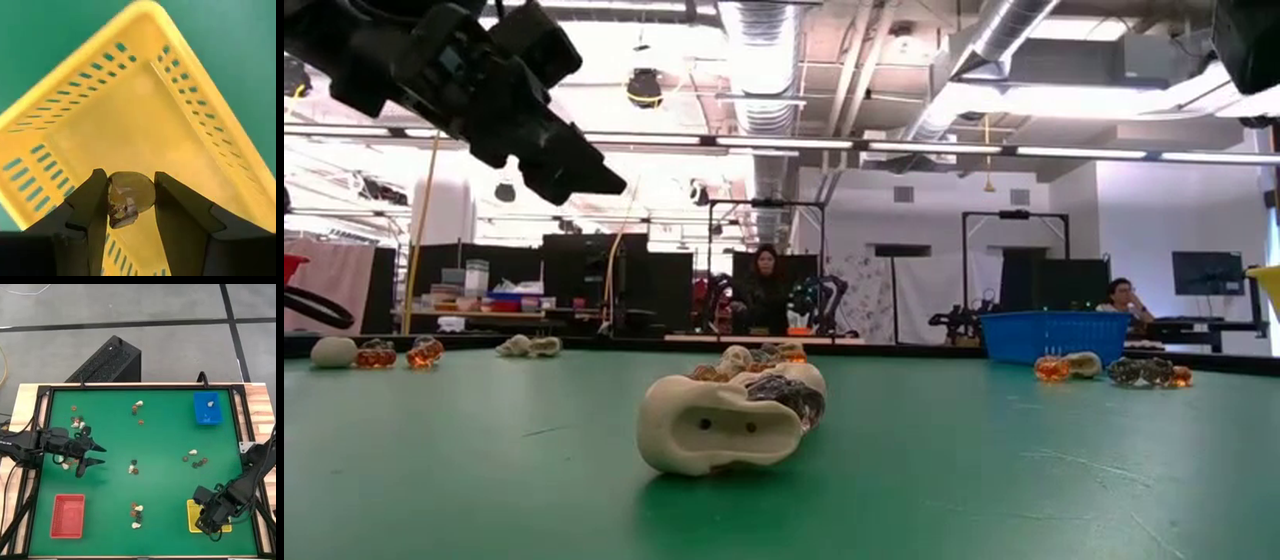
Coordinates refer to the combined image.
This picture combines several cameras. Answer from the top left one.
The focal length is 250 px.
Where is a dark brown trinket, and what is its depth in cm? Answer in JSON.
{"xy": [130, 196], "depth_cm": 9.5}
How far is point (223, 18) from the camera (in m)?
0.136
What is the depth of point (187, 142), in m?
0.150
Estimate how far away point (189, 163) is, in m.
0.152
